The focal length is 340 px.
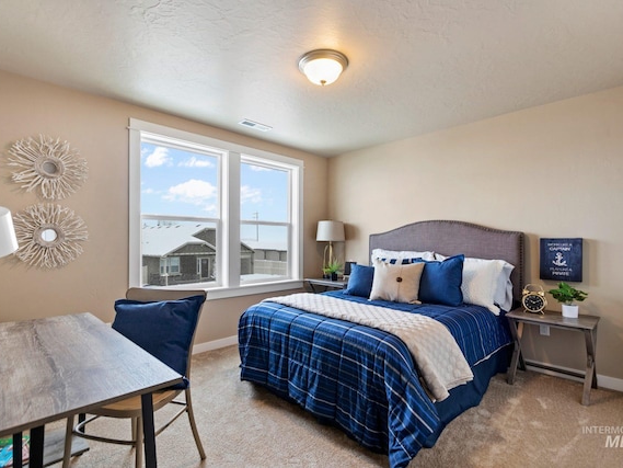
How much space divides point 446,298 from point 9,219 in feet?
9.17

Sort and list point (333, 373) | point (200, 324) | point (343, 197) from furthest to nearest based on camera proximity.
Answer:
point (343, 197) > point (200, 324) > point (333, 373)

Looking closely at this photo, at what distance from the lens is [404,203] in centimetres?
413

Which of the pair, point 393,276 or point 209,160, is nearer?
point 393,276

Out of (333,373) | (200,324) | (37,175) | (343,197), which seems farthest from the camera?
(343,197)

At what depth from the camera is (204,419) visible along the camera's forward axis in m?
2.32

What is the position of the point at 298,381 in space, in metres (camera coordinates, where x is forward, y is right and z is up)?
(2.37, -0.09, -1.01)

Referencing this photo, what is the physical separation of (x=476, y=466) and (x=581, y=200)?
2.36 metres

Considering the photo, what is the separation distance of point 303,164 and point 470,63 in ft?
8.68

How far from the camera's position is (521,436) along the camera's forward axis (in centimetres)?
208

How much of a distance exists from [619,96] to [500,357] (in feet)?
7.75

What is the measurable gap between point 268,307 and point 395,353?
120cm

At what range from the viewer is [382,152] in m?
4.36

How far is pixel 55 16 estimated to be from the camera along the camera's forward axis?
6.43ft

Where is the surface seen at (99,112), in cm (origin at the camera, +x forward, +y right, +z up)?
(301, -184, 106)

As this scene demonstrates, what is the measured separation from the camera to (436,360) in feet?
6.74

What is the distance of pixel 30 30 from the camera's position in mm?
2079

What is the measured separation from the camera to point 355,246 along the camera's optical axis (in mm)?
4679

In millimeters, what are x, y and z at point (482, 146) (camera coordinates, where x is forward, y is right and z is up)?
(3508, 1755, 900)

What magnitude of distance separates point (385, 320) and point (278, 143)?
9.34 feet

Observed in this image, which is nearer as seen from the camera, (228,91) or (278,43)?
(278,43)

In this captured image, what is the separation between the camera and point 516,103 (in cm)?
309

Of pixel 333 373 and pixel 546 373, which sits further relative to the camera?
pixel 546 373
